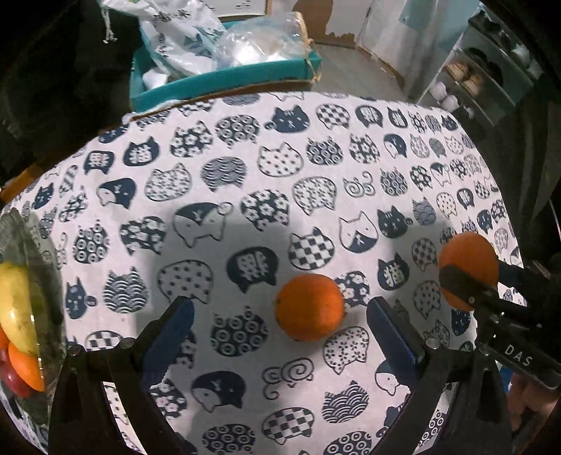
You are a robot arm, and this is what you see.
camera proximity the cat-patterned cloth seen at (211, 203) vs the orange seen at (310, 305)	orange
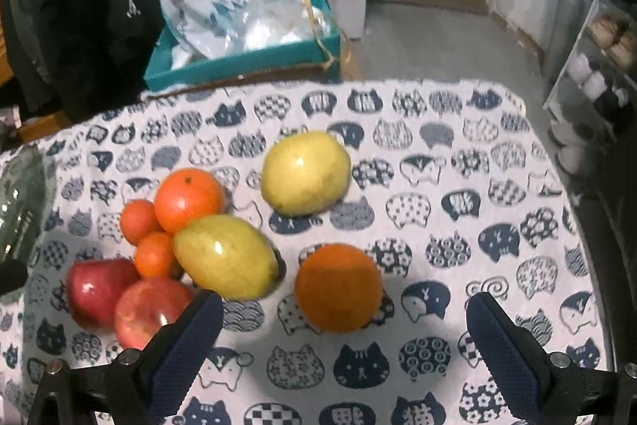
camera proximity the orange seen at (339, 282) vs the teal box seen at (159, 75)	orange
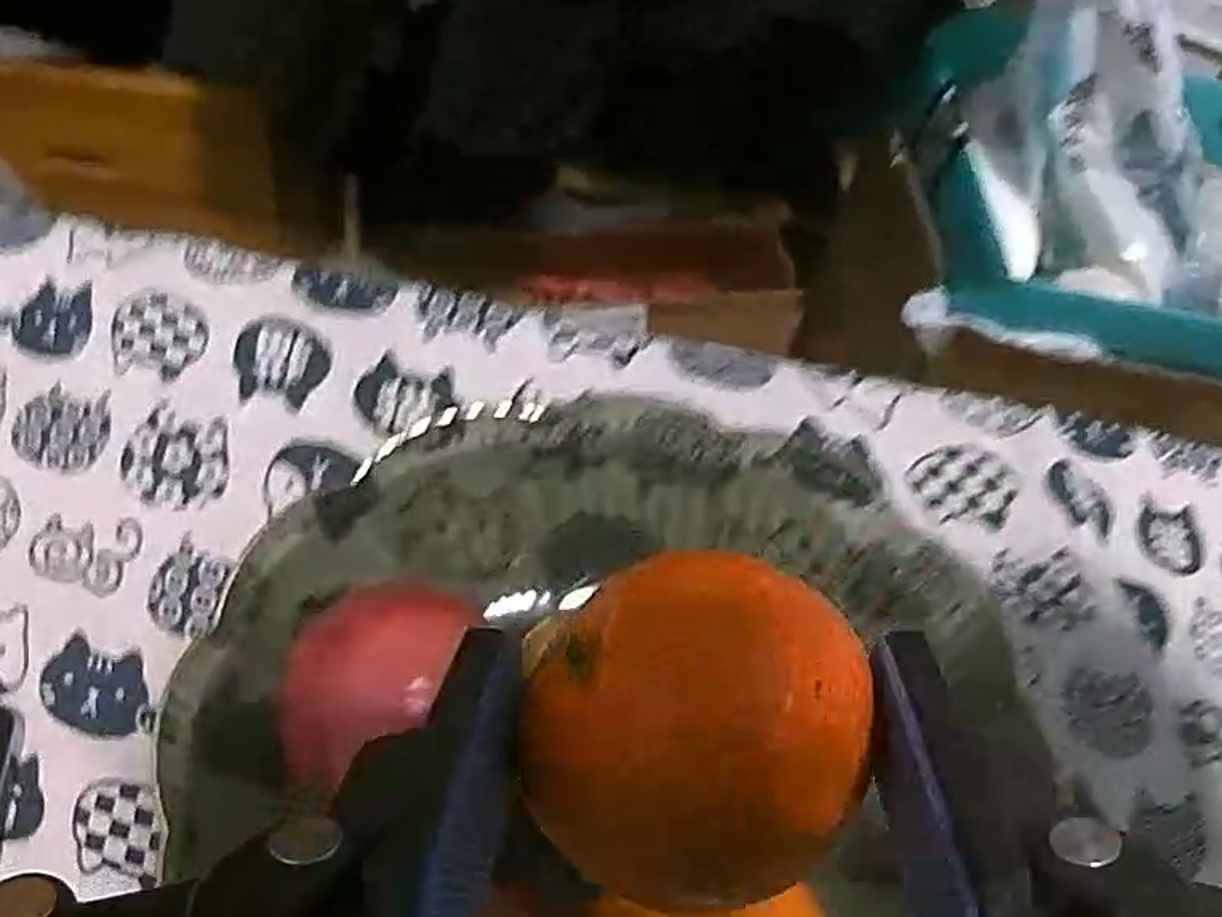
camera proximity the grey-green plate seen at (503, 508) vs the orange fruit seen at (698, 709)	orange fruit
